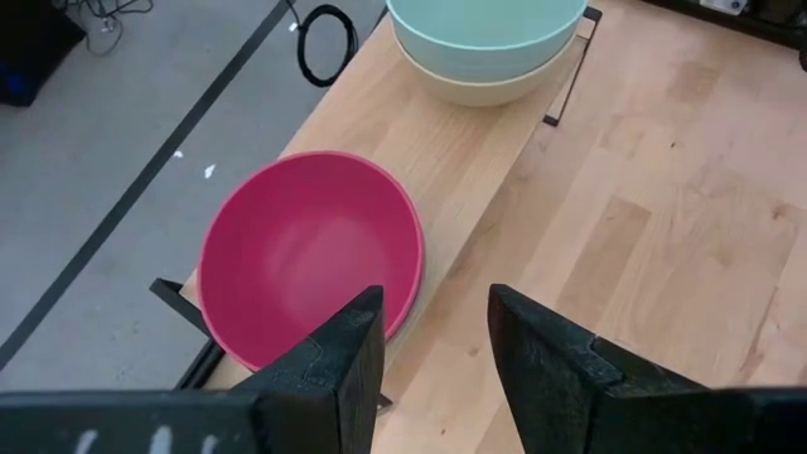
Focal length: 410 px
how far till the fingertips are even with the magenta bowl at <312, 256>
18.5 cm.
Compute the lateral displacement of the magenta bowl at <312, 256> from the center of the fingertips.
Left 8.2 cm.
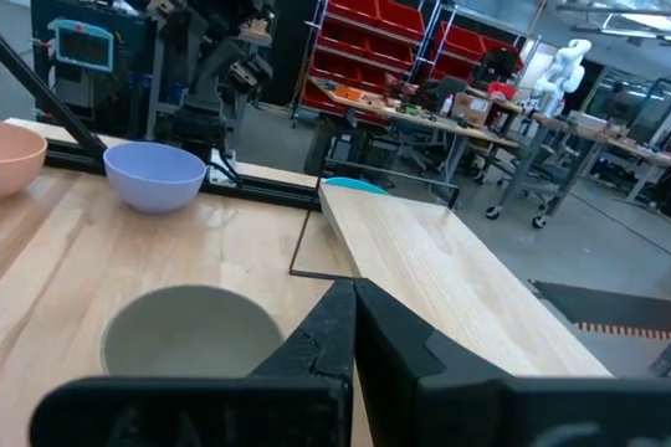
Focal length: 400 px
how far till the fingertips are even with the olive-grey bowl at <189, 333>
23.5 cm.
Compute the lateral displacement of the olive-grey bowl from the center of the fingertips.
Left 12.7 cm.
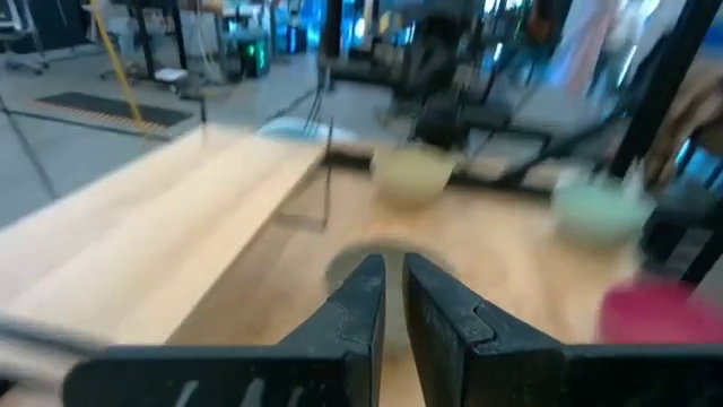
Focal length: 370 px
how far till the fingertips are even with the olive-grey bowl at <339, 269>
28.5 cm.
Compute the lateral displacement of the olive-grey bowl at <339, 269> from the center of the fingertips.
Left 4.1 cm.
